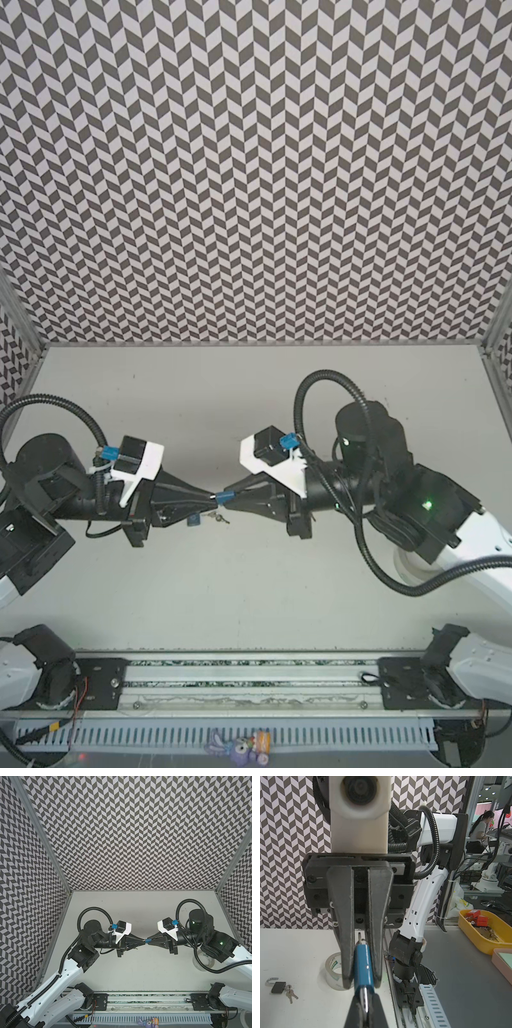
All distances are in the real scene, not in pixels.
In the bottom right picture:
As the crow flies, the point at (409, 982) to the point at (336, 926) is 44.9 cm.
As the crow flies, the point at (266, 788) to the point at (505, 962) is 96.8 cm.
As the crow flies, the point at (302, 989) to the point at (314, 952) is 14.2 cm.
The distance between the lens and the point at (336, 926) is 12.7 cm.
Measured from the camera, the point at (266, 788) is 54.9 cm away.
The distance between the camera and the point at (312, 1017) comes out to 39.3 cm.
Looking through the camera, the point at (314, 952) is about 57.9 cm away.
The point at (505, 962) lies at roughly 61.7 cm from the camera.
